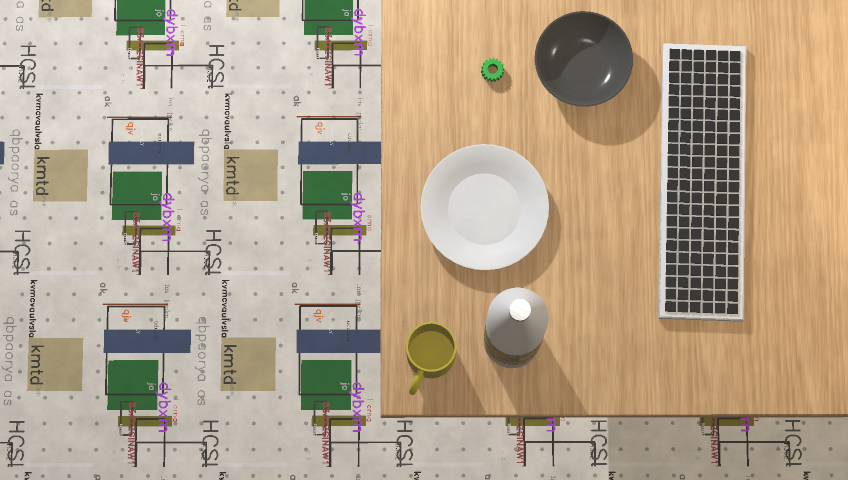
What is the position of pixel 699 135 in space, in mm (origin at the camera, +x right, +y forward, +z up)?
(427, 3514, 162)

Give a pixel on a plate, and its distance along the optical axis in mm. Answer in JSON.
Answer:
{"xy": [484, 207], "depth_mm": 3507}

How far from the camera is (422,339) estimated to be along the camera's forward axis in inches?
136.64

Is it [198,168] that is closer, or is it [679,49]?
[679,49]

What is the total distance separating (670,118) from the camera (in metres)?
3.522

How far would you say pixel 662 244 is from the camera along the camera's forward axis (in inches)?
137.26

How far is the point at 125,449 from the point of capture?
13.709 ft

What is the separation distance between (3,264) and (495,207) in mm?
1163

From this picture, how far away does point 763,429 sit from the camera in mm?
4183

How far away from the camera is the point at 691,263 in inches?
137.00

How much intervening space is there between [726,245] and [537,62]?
406 mm

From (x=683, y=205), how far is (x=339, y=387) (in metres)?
0.955

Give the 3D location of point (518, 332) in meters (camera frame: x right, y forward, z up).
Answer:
(0.134, 3.208, -0.131)

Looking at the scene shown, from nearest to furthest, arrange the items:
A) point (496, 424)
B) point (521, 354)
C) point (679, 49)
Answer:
point (521, 354), point (679, 49), point (496, 424)

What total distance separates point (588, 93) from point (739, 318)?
42.1 centimetres

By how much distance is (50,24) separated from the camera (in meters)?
4.323

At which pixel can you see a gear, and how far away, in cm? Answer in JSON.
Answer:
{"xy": [491, 64], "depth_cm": 353.9}

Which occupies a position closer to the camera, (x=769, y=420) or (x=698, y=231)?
(x=698, y=231)

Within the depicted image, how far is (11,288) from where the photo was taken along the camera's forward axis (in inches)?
166.63
